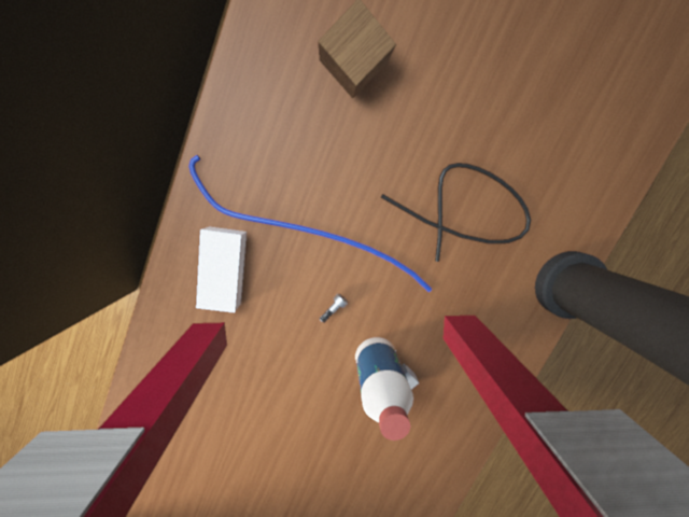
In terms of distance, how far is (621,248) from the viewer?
127.9 centimetres

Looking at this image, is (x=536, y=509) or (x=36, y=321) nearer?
(x=36, y=321)

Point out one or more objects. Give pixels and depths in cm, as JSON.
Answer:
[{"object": "block", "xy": [221, 268], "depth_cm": 39.8}, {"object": "bolt", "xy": [334, 307], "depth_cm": 43.0}, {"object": "bottle", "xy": [384, 387], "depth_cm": 35.6}]

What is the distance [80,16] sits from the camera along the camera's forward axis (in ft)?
1.89

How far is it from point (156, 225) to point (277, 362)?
0.95 metres

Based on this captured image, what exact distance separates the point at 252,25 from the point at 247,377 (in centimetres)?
43.4

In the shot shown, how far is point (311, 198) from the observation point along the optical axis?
412 mm

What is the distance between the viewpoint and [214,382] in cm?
46.2

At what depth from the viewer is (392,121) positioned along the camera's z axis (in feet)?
1.30

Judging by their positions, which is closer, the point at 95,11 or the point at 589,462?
the point at 589,462

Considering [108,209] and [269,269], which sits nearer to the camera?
[269,269]

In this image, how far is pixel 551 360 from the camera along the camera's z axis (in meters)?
1.37

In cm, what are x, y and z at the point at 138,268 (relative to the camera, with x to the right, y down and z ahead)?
(-72.3, 3.6, 116.8)

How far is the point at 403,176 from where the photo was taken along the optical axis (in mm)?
412

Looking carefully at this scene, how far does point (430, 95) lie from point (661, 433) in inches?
77.11

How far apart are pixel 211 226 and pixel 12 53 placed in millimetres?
427

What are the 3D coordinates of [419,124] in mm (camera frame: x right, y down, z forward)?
(90, -161, 399)

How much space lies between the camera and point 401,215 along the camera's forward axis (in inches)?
16.63
